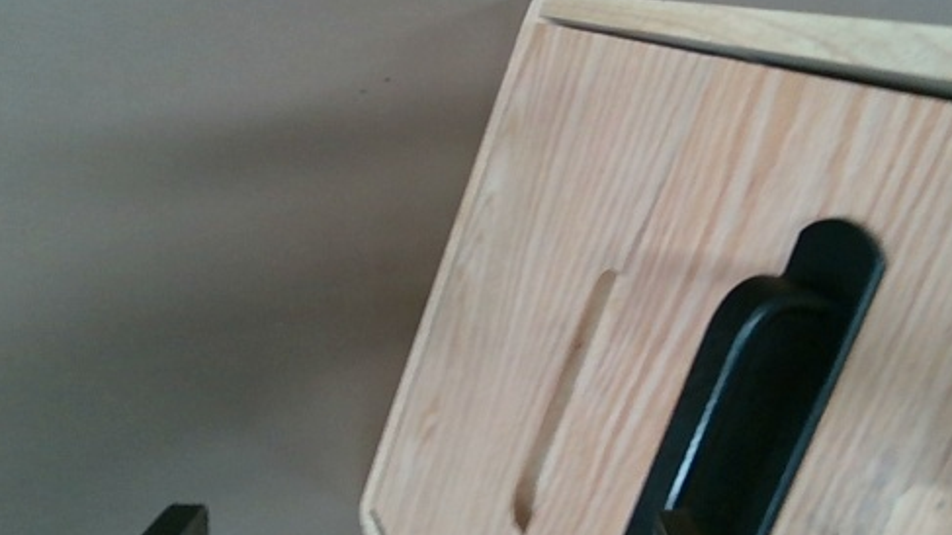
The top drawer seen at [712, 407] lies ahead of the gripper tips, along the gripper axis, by 2.1in.
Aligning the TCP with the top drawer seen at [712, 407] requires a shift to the right.
